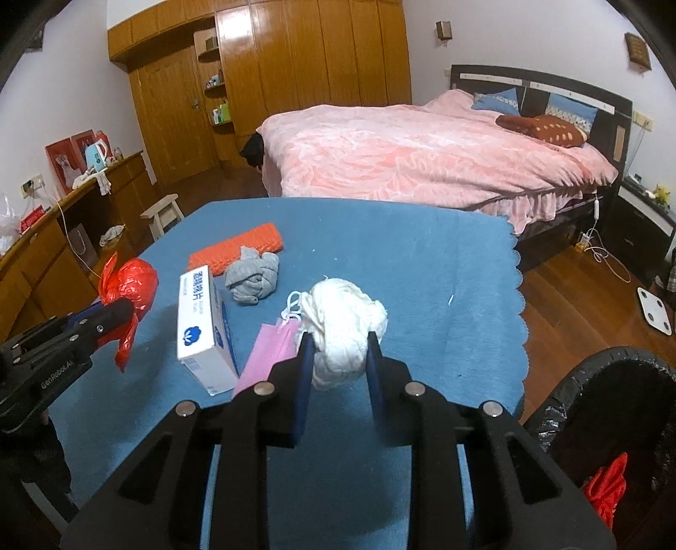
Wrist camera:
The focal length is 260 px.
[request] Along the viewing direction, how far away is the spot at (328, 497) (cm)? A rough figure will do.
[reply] 12 cm
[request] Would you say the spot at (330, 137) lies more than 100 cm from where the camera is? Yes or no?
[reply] no
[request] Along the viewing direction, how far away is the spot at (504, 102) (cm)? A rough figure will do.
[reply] 139 cm
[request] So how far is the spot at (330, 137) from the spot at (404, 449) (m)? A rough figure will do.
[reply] 0.69 m
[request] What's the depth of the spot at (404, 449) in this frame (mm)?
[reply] 138 mm
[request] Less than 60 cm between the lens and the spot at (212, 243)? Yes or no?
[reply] yes
